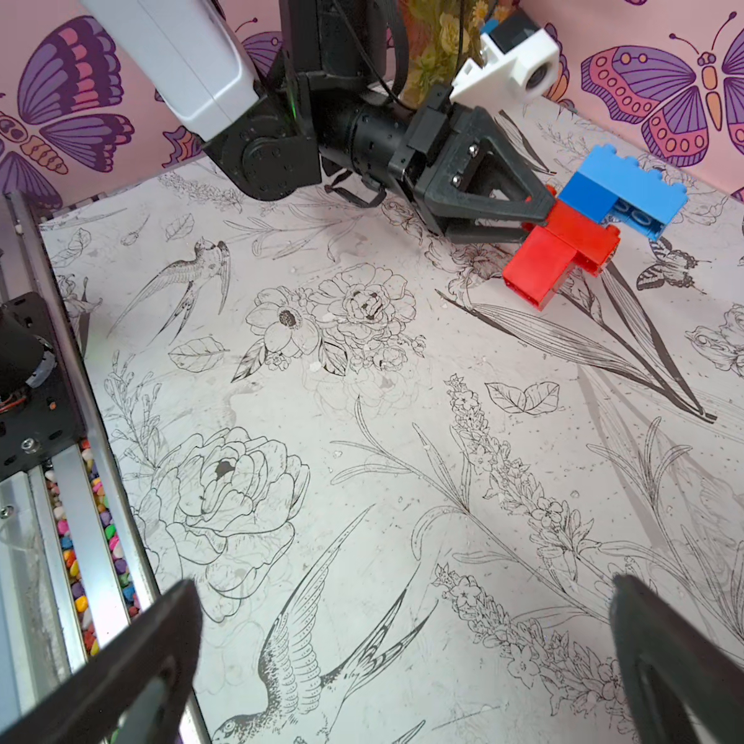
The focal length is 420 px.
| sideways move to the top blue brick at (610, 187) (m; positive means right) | +0.126 |
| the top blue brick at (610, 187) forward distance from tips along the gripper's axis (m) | 0.217 |
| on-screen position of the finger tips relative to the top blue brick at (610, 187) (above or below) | below |
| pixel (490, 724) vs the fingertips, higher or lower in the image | lower |
